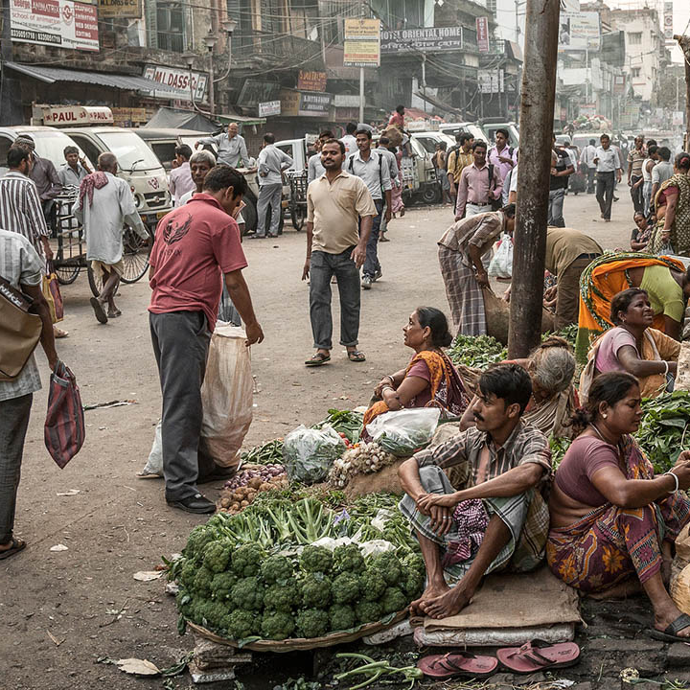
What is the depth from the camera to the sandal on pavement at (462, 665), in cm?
415.6
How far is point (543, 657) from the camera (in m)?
4.16
